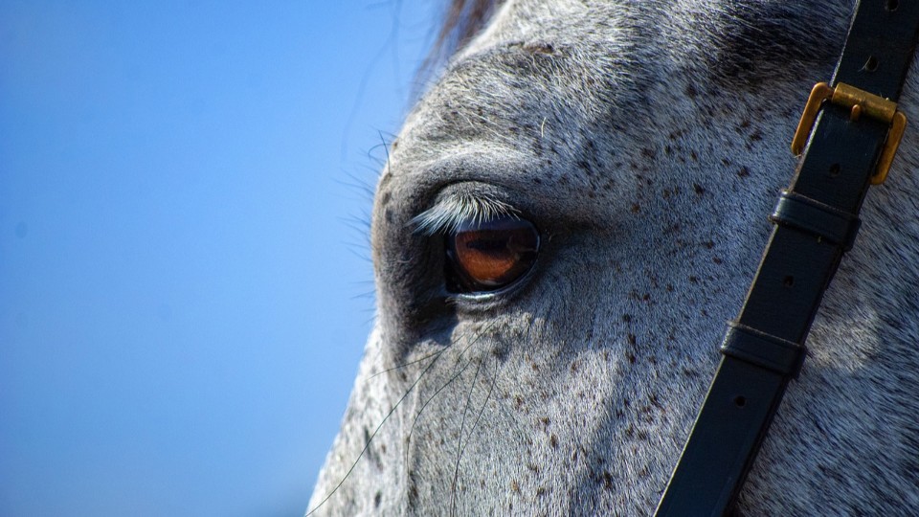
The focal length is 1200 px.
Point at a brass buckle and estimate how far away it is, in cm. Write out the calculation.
Pixel: (856, 111)
Edge pixels: (807, 102), (902, 136)
Size in the image = √((902 - 807)² + (136 - 102)²) = 101 px
Physical size ≈ 2.8 cm
Depth = focal length × physical size / size in the image = 1200 × 2.8 / 101 = 33.3 cm
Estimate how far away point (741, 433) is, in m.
0.338
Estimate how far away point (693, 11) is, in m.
0.362
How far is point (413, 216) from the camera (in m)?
0.400
